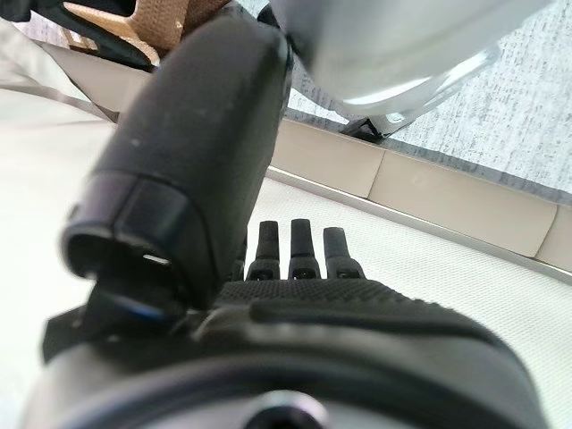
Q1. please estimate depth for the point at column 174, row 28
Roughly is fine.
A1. 54 cm

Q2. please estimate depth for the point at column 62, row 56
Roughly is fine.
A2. 51 cm

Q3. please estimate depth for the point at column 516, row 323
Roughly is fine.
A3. 21 cm

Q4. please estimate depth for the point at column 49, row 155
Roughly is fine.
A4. 34 cm

